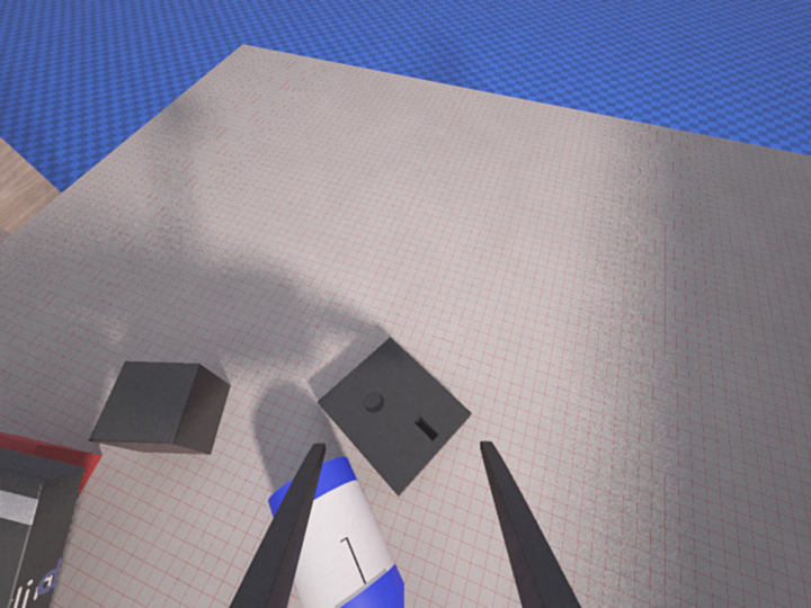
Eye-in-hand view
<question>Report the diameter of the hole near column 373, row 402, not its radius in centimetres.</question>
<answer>1.5</answer>
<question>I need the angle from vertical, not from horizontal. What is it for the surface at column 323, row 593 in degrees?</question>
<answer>70</answer>
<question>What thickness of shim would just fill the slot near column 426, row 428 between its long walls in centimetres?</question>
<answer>0.6</answer>
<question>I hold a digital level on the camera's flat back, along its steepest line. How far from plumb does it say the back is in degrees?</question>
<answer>60</answer>
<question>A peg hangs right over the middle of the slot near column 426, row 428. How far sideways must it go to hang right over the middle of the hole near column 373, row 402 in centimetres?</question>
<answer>4.0</answer>
